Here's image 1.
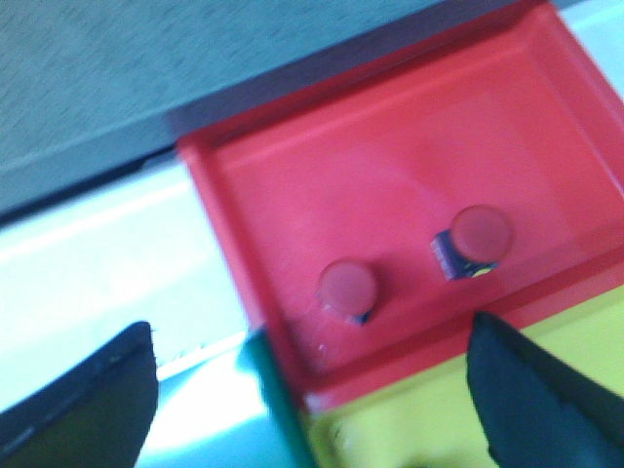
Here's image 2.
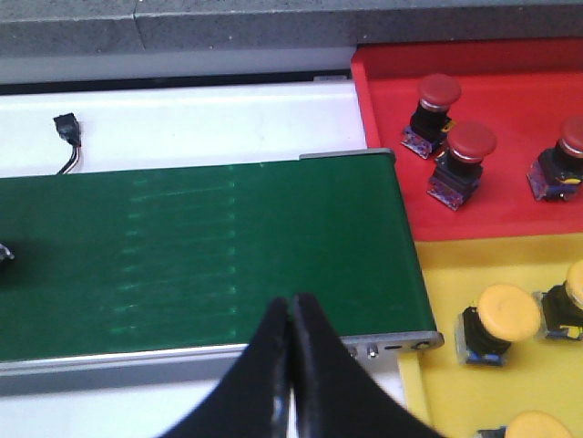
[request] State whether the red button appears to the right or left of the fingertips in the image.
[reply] right
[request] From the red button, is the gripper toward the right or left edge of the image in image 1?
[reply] left
